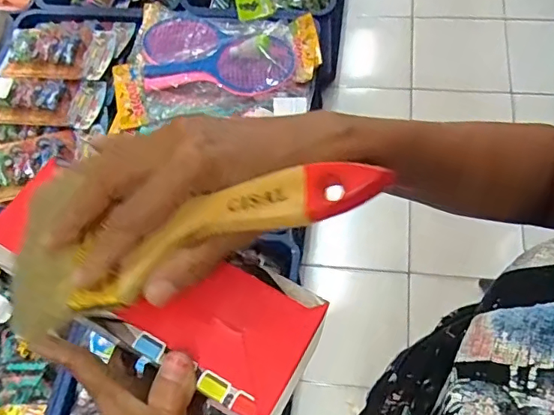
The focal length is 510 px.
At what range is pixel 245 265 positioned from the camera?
0.894ft

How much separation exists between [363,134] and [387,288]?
1.169 metres

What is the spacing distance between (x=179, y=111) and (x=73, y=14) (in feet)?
1.775

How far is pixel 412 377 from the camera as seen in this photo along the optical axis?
35.8cm

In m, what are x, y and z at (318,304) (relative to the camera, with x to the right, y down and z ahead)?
(0.022, 0.050, 0.261)

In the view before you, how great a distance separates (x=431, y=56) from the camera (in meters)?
1.773

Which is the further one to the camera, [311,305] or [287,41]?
[287,41]

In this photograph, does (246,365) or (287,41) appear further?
(287,41)

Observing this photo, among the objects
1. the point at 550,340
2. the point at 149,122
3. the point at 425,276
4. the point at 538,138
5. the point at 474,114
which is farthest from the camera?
the point at 474,114

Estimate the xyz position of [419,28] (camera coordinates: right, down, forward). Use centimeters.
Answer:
(48.5, -60.8, 172.5)

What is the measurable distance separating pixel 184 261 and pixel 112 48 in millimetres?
1248

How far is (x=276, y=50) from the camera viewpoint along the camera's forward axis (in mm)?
1225

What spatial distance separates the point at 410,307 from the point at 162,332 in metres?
1.210

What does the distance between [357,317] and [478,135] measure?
44.65 inches

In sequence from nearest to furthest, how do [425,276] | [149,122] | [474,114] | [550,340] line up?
[550,340] < [149,122] < [425,276] < [474,114]

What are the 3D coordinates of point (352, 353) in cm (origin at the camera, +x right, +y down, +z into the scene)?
(21.1, 40.7, 141.4)

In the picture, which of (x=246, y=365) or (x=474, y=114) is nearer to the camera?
(x=246, y=365)

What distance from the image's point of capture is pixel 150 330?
256 millimetres

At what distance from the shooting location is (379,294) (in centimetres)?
139.1

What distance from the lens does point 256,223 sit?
0.220 meters

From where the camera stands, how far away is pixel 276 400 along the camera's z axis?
0.241 metres

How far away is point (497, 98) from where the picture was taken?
5.181ft

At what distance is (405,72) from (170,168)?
6.251 ft
